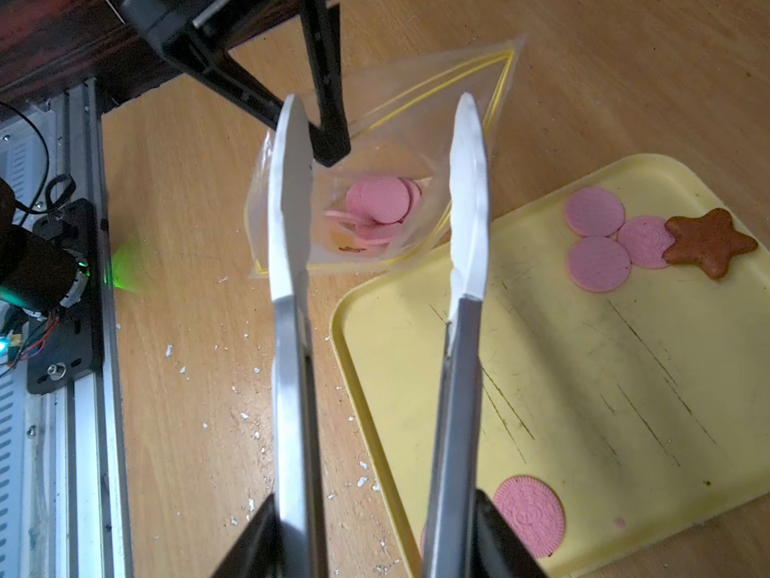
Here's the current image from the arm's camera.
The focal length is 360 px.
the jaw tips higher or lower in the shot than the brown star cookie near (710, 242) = lower
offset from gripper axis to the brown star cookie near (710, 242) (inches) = right 9, then up 0
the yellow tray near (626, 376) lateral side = right
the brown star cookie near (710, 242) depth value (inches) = 10
